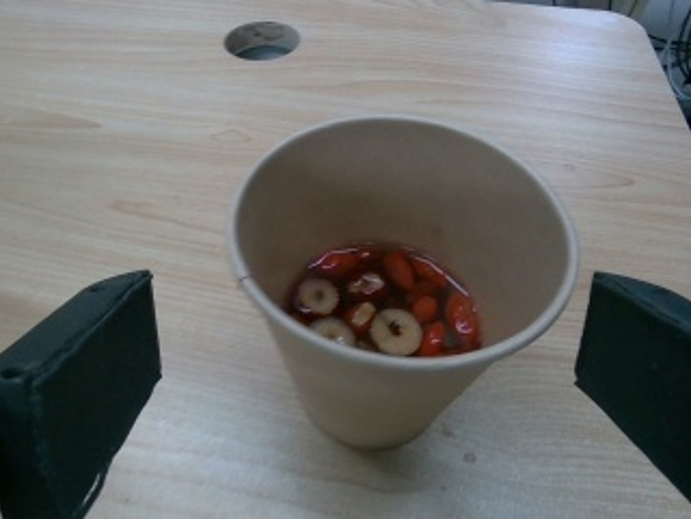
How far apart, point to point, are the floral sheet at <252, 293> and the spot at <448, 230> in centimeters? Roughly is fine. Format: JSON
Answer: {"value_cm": null}
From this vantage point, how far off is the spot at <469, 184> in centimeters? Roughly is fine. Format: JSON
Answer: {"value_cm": 13}
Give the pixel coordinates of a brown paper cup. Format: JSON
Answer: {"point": [376, 407]}
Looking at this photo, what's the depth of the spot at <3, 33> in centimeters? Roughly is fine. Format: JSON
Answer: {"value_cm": 31}
